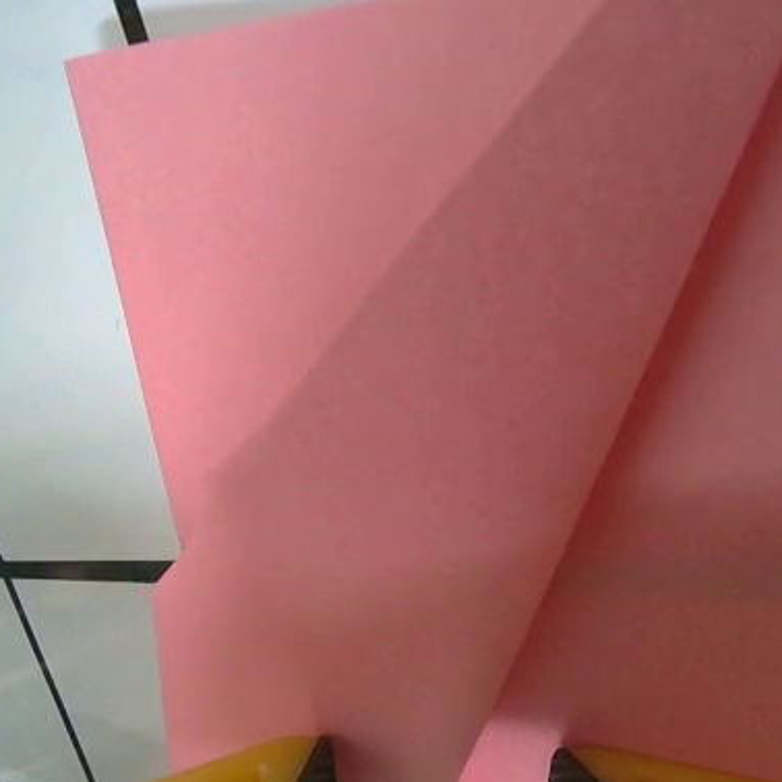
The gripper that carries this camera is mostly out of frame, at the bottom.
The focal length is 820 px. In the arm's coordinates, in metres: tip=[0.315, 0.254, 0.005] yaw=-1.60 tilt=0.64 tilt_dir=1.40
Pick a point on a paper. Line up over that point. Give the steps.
Paper: pixel (609, 381)
Going straight down, the gripper lands at: (460, 773)
Offset right in the image ~ 0.017 m
Offset up in the image ~ 0.049 m
Image right, in the arm's axes = (cos(yaw), sin(yaw)) = (cos(-1.60), sin(-1.60)) = (-0.029, -1.000)
Image up, in the arm's axes = (-sin(yaw), cos(yaw)) = (1.000, -0.029)
Move = offset right * image right + offset up * image up = 0.017 * (-0.029, -1.000) + 0.049 * (1.000, -0.029) = (0.049, -0.018) m
Goal = tip + move = (0.315, 0.254) + (0.049, -0.018) = (0.364, 0.236) m
Length of the move = sqrt(0.049**2 + (-0.018)**2) = 0.052 m
Lined up to begin with (within 0.02 m)? 0.052 >= 0.02, so no
